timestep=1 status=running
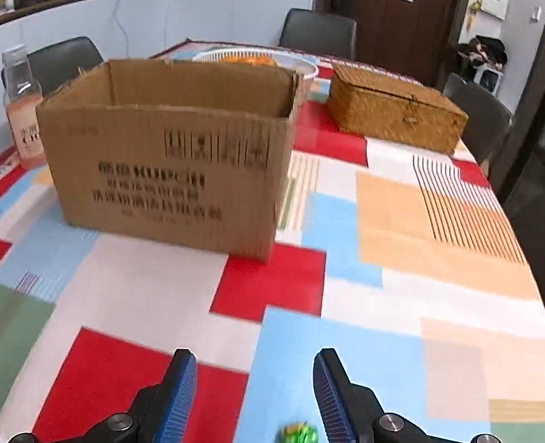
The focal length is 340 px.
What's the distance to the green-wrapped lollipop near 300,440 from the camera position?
approx. 18.8 centimetres
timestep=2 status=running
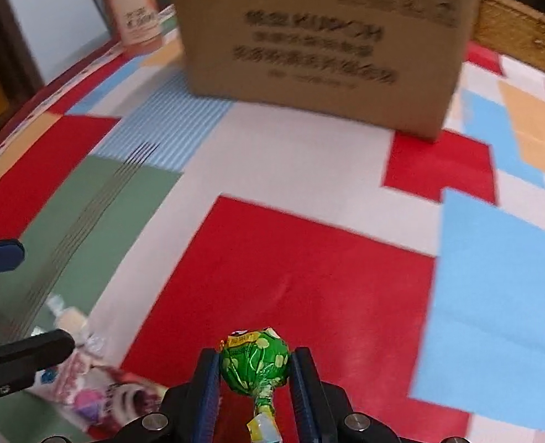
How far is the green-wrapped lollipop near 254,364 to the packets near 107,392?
approx. 9.8 centimetres
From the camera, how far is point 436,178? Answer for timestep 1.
approx. 52.3 centimetres
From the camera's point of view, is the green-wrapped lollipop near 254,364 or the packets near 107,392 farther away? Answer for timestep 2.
the packets
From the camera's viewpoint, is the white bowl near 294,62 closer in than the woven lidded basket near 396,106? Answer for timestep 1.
no
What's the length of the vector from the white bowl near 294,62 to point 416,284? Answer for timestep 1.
approx. 59.2 centimetres
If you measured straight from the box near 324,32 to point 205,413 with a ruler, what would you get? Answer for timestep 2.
approx. 24.6 centimetres
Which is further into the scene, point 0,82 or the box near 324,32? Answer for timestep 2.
point 0,82
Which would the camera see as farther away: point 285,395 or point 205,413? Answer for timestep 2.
point 285,395
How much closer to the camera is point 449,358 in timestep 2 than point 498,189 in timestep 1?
162.4 centimetres
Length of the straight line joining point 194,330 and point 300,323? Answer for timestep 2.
approx. 5.8 centimetres
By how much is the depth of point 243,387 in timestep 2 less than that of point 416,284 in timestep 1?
23.6 centimetres
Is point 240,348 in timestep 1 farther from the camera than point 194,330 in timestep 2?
yes
